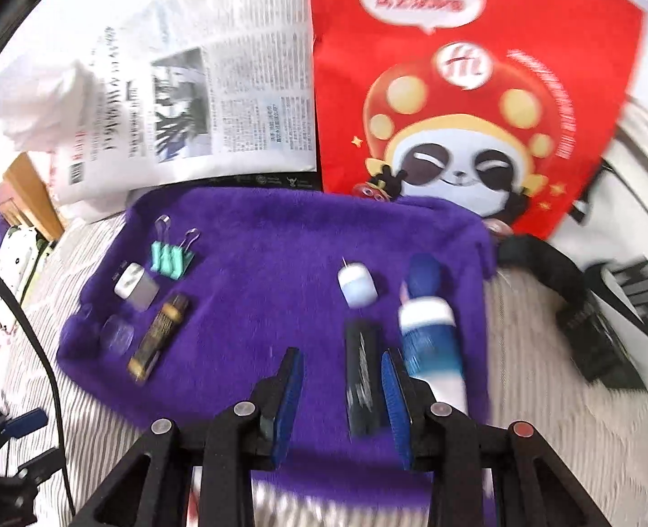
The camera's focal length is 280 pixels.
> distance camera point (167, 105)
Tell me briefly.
Somewhere near 0.196 m.
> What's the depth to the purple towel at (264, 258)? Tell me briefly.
Around 0.233 m.
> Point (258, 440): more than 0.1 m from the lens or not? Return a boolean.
false
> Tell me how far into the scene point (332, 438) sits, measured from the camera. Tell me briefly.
0.149 m.
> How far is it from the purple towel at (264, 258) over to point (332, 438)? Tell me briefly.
roughly 0.151 m
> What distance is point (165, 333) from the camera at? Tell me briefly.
0.189 m, roughly.
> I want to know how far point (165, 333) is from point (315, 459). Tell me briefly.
0.144 m
